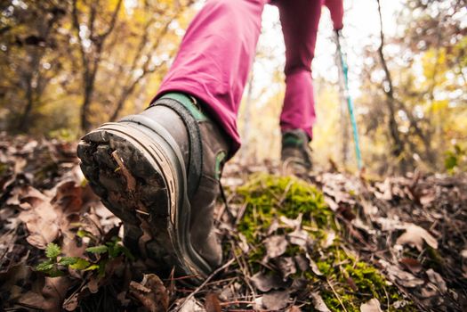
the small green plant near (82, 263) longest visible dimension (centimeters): 12.3
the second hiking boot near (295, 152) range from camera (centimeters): 84.5
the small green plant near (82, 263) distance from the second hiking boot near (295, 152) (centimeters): 60.1
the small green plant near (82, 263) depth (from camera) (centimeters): 39.0
